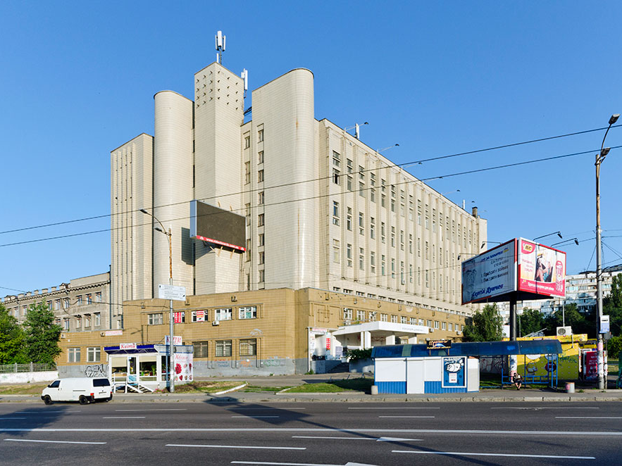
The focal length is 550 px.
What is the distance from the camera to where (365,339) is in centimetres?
5556

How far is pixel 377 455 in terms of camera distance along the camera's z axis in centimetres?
1191

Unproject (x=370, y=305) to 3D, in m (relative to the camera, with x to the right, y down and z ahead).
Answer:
(6.77, 8.17, 62.90)

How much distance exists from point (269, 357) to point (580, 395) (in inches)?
1283

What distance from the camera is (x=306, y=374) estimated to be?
52440mm

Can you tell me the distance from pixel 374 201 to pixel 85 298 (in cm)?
4269

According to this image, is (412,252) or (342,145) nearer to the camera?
(342,145)

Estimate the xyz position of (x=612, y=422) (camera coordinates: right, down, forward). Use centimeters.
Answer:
(872, 547, 1621)

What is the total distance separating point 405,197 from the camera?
7859 centimetres

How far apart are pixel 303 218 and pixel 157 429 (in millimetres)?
41120

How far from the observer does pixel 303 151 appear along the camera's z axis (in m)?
59.6

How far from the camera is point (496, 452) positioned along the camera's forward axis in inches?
464

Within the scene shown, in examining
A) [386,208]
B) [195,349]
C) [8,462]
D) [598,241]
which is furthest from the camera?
[386,208]

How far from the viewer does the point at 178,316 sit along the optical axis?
60.7 m

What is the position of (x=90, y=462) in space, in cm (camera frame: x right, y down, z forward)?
(-494, 515, 1230)

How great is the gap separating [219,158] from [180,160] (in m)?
5.59

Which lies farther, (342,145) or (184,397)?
(342,145)

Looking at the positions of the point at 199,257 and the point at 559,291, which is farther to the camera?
the point at 199,257

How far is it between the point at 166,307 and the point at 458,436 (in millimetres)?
51063

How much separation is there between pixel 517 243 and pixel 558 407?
14882 millimetres

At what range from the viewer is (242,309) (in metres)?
56.3

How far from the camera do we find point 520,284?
35208 mm

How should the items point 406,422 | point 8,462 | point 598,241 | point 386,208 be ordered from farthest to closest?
point 386,208
point 598,241
point 406,422
point 8,462
